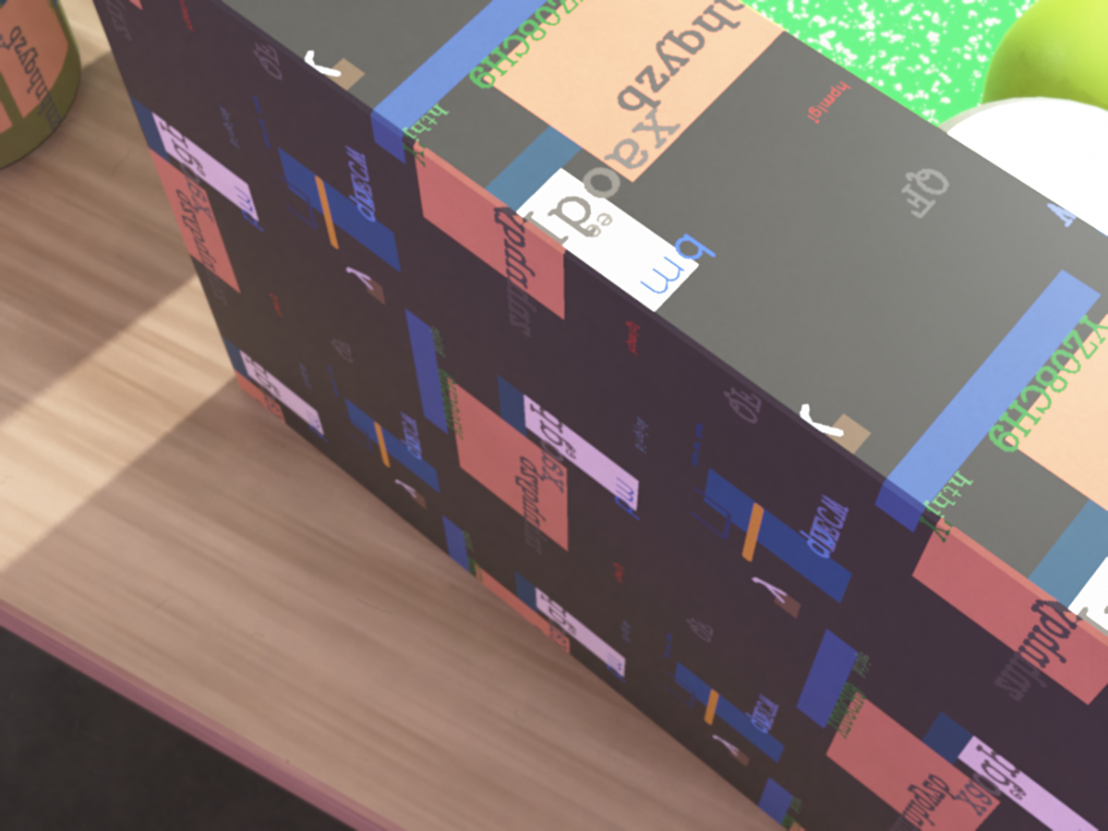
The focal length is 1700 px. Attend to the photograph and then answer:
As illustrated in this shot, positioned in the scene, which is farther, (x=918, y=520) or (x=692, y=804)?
(x=692, y=804)

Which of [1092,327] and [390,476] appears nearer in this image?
[1092,327]

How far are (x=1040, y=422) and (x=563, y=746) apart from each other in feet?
0.661

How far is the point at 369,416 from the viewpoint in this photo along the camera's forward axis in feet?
1.297

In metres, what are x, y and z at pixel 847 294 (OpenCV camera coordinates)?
(0.044, -0.018, 0.254)

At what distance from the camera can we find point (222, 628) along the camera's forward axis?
0.431 m

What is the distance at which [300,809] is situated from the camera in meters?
1.229

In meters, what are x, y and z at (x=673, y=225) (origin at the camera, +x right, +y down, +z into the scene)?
(0.018, -0.029, 0.260)

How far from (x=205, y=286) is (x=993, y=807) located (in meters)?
0.220

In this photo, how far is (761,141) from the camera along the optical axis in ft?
0.874

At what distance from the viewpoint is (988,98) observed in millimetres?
457

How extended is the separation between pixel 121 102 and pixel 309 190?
0.215 meters

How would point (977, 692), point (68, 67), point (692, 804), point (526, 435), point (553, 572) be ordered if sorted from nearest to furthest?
point (977, 692)
point (526, 435)
point (553, 572)
point (692, 804)
point (68, 67)

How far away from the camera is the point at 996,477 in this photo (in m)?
0.240

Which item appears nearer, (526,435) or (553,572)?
(526,435)

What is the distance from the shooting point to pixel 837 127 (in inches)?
10.53

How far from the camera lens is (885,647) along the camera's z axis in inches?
11.15

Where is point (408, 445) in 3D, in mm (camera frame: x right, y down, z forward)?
(-33, 7, 390)

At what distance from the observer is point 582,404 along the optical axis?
0.298 metres

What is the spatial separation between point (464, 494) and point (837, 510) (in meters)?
0.145

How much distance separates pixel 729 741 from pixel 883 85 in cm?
21.6

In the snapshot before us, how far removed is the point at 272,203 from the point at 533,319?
75 millimetres

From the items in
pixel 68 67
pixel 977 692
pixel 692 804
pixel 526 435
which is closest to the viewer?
pixel 977 692
